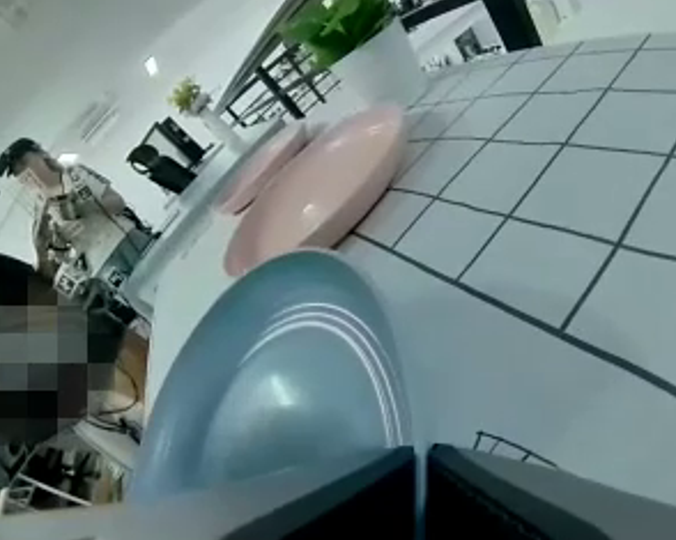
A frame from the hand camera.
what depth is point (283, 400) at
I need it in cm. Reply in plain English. I'd estimate 19.5 cm.
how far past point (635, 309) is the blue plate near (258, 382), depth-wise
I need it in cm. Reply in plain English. Approximately 11.6 cm.
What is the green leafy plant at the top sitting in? A white pot
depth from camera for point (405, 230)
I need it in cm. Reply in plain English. Estimated at 24.2 cm.
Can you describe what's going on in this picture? A tilted, close-up view shows round dishes in different colours on a white surface, next to an area with a dark grid pattern. Potted greenery stands beyond them, and a person in a cap is in the background on the left. Black gripper tips poke in at the bottom edge.
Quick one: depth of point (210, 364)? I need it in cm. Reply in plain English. Somewhere near 23.9 cm.
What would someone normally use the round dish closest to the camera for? Serving or eating food
